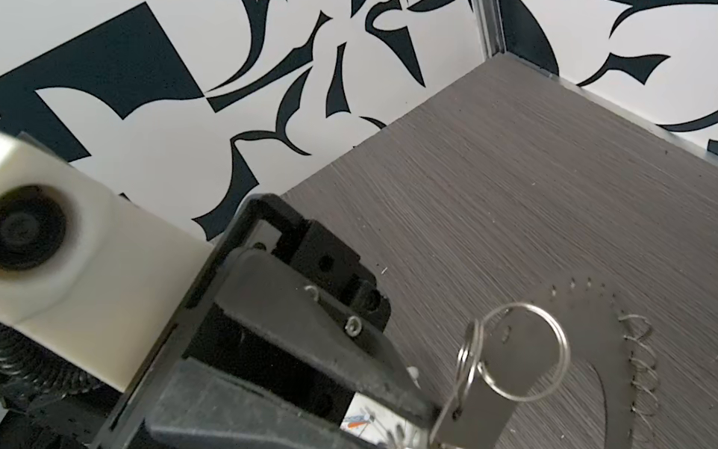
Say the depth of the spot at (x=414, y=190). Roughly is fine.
around 69 centimeters
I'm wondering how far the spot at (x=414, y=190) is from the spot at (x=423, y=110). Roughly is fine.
around 17 centimeters
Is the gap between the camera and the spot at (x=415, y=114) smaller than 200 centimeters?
yes
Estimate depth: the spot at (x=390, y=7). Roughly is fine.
around 79 centimeters
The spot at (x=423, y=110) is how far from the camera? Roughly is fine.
around 80 centimeters
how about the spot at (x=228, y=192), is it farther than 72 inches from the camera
no
